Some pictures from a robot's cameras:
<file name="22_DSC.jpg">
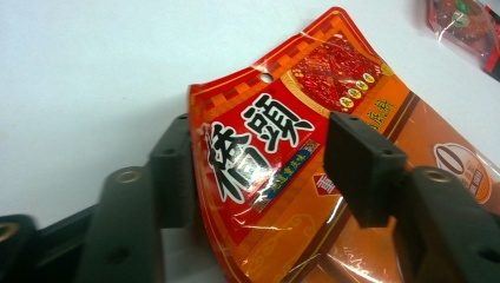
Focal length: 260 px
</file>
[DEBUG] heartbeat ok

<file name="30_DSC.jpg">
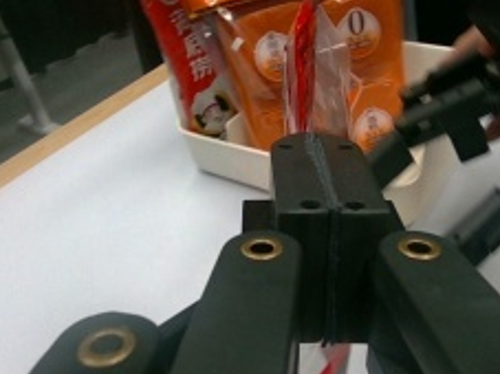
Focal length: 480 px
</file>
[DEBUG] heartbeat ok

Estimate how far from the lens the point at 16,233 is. Approximately 0.427 m.
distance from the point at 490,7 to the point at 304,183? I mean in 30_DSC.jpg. approx 0.175 m
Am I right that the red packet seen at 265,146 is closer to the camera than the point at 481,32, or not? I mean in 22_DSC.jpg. Yes
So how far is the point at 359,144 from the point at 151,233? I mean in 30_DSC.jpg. About 0.189 m.
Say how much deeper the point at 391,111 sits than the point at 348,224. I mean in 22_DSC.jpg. Just about 0.046 m.
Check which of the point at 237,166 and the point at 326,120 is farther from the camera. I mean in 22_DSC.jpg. Looks like the point at 326,120.
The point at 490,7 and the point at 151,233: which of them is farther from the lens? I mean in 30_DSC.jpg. The point at 151,233 is deeper.
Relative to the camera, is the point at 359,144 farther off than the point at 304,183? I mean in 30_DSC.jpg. Yes
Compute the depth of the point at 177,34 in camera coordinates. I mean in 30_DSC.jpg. I'd say 0.371 m.
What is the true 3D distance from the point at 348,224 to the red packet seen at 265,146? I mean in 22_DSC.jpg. About 0.049 m apart.
